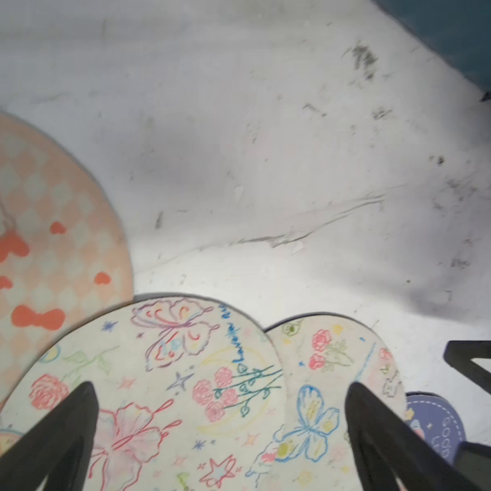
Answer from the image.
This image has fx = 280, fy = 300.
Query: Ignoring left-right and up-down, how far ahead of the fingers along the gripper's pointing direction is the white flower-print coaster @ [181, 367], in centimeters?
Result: Approx. 6.1 cm
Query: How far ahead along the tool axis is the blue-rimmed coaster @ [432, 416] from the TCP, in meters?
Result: Approx. 0.094 m
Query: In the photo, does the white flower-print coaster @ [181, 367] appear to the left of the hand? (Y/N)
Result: Y
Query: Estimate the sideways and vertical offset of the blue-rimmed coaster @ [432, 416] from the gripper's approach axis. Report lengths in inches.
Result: Right by 7.4 in, down by 6.2 in
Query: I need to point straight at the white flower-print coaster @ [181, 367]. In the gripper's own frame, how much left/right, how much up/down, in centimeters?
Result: Left by 2.9 cm, down by 5.8 cm
